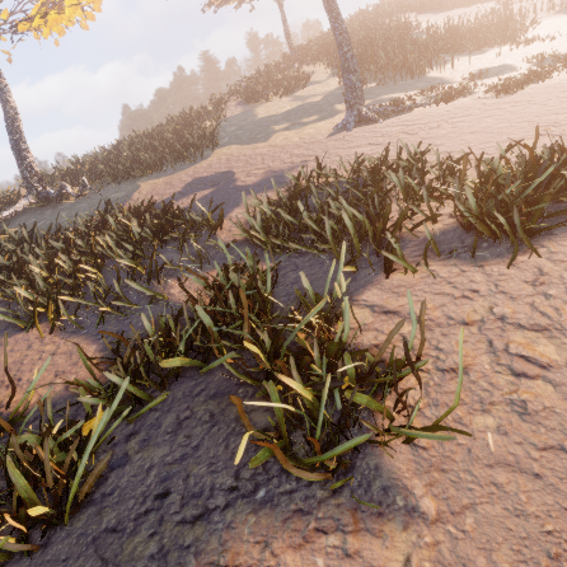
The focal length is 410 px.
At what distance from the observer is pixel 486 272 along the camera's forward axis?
20.0 feet

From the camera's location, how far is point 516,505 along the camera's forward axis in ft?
11.9

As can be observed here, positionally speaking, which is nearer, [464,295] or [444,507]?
[444,507]

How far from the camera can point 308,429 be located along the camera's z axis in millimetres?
4247

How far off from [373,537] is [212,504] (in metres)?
1.42

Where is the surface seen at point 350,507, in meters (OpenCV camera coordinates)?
(0.53, 1.85, 3.76)

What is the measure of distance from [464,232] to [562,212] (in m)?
1.40

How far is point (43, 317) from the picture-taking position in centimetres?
838

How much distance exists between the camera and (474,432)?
4.16 meters

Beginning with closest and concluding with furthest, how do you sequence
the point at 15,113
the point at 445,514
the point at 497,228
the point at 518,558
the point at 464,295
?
the point at 518,558, the point at 445,514, the point at 464,295, the point at 497,228, the point at 15,113

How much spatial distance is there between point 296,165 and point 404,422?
11.0 meters

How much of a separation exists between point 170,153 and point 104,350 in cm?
1480

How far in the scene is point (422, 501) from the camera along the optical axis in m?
3.73

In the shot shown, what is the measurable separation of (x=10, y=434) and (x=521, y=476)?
16.0 ft

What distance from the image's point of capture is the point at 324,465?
13.5ft

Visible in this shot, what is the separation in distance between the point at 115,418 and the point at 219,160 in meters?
14.0

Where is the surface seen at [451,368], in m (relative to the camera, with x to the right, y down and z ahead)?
(1.82, 0.88, 4.80)

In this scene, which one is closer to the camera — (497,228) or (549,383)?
(549,383)

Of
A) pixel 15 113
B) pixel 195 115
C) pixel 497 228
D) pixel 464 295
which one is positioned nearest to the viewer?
pixel 464 295

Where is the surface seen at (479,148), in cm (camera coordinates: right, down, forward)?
(510, -364, 1078)

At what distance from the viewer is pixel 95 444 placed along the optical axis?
15.7 feet

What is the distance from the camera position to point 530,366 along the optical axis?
4.68 meters

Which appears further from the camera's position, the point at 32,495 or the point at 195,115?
the point at 195,115
